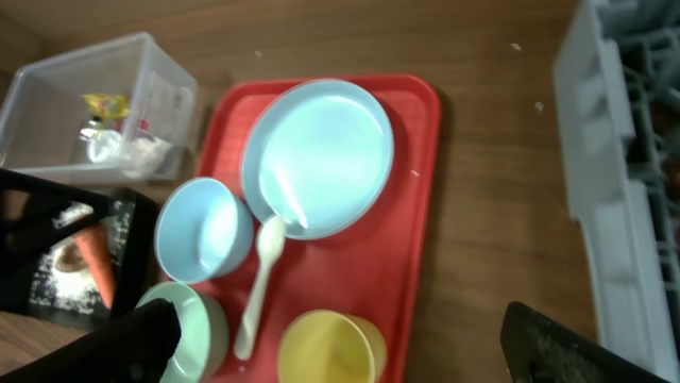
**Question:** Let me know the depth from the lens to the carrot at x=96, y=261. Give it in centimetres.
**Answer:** 43.7

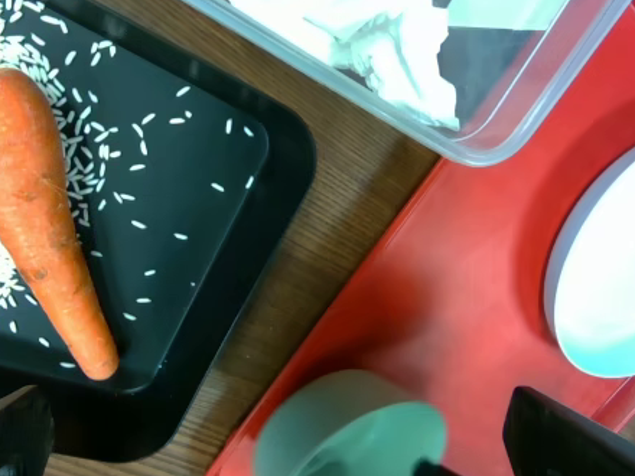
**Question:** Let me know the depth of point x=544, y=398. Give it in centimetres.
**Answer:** 8.7

